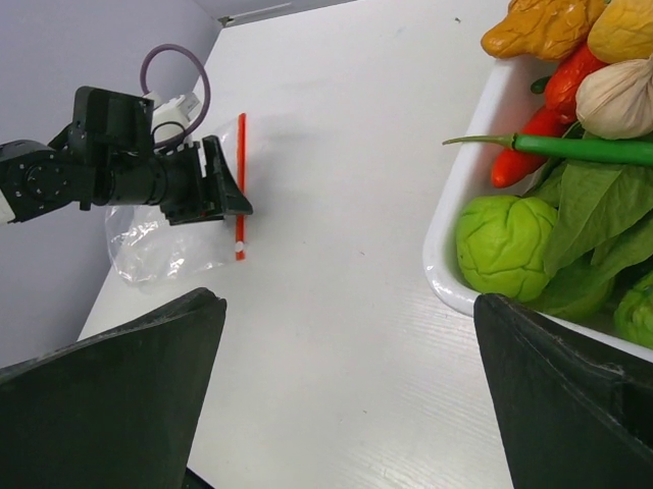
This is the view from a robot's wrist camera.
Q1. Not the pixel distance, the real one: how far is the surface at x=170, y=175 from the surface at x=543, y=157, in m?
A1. 0.405 m.

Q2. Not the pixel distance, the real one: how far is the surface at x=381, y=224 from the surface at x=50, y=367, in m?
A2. 0.441 m.

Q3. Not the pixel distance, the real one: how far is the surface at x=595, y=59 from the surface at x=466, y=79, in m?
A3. 0.237 m.

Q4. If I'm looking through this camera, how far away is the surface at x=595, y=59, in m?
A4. 0.280 m.

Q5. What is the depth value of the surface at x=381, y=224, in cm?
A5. 50.5 cm.

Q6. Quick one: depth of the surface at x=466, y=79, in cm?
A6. 50.6 cm.

